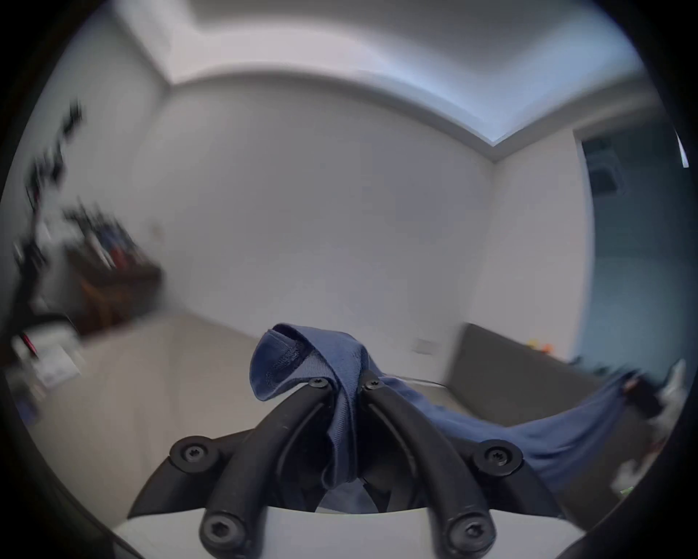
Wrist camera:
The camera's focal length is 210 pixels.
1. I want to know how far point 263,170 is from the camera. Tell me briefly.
Close to 3.9 ft.
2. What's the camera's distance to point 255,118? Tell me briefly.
3.7 ft from the camera.
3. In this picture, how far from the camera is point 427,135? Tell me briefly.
Point 427,135 sits about 4.1 ft away.
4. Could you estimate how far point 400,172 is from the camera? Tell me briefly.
The depth is 4.2 ft.
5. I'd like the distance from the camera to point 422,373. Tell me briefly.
Close to 4.4 ft.
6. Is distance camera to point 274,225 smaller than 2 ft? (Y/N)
N.
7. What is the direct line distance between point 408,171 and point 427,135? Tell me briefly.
My estimate is 1.3 ft.
